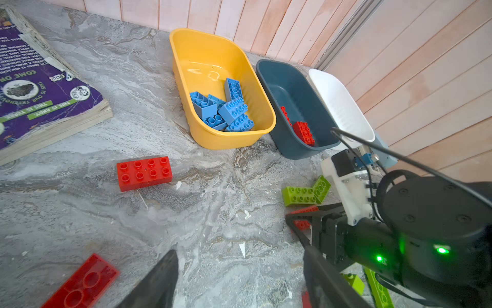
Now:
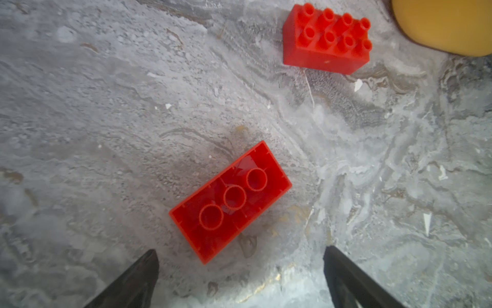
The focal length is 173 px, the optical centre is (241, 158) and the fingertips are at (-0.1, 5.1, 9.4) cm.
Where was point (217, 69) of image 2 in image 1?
[68, 213]
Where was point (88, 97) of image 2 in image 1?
out of view
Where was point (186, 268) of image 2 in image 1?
out of view
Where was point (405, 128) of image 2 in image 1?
[216, 198]
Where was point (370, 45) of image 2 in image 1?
[169, 169]
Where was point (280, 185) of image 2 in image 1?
[110, 276]
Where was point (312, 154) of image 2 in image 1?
[150, 240]
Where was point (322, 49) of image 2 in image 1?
[138, 181]
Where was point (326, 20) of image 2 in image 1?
[136, 167]
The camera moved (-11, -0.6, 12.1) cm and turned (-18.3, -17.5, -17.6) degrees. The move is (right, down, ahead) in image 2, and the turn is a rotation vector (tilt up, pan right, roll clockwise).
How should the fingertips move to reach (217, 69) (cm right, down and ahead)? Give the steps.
In image 1: (68, 213)
Lens distortion: small
With the camera's turn undone = (68, 213) rotated by (18.3, 17.5, 17.6) degrees = (152, 115)
Disparity in x = 152 - 217 = -65 px
Pixels from centre = 152 - 241 = -89 px
Depth = (focal length * move right - pixels from centre * move ahead) / disparity = (173 * (-11) - (-89) * 12.1) / (-65) = (-1903 - (-1076.9)) / (-65) = -826.1 / (-65) = 12.7 cm
Right of the camera ~ -1.7 cm
Down from the camera ~ -6.0 cm
From the fingertips = (right, down, depth) - fingertips = (-1.7, -6.0, 12.7) - (-0.1, 5.1, 9.4) = (-1.6, -11.1, 3.3) cm
Is that point where the fingertips would close? no
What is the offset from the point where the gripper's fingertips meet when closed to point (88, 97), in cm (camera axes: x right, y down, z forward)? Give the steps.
In image 1: out of view, so can't triangulate
Depth ~ 10.5 cm
Right of the camera ~ -9.3 cm
Down from the camera ~ -3.5 cm
From the fingertips = (right, down, depth) - fingertips = (-9.3, -3.5, 10.5) - (-0.1, 5.1, 9.4) = (-9.2, -8.6, 1.1) cm
Is that point where the fingertips would close? no
